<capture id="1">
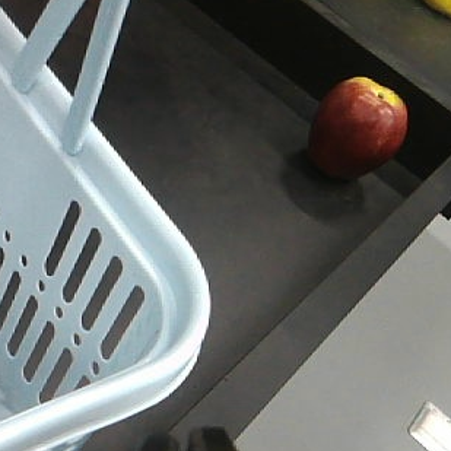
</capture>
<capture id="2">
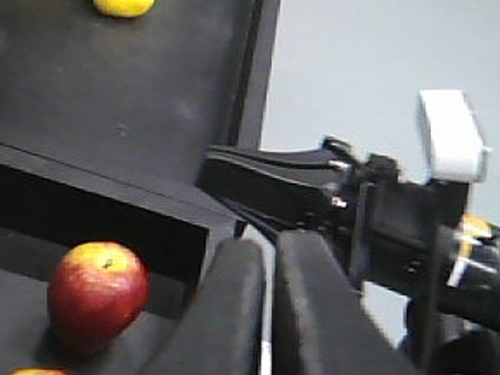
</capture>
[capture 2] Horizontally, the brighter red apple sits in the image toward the left.
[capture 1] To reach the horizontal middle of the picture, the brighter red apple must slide left.
